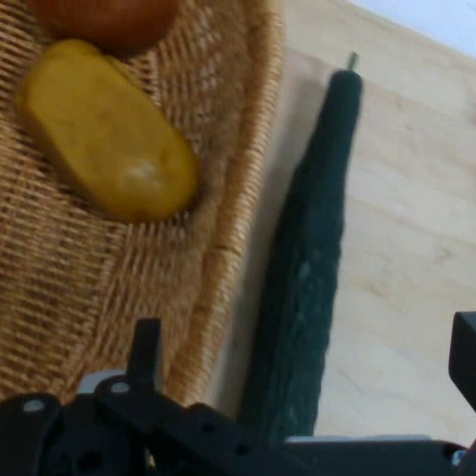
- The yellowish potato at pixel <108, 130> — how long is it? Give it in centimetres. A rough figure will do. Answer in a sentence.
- At its longest, the yellowish potato at pixel <108, 130> measures roughly 9 centimetres.
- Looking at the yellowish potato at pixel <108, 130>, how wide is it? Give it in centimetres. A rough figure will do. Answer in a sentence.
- For the yellowish potato at pixel <108, 130>, the width is 5 centimetres.
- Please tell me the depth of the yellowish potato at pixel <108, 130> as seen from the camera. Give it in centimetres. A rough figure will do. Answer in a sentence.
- The yellowish potato at pixel <108, 130> has a depth from the camera of 29 centimetres.
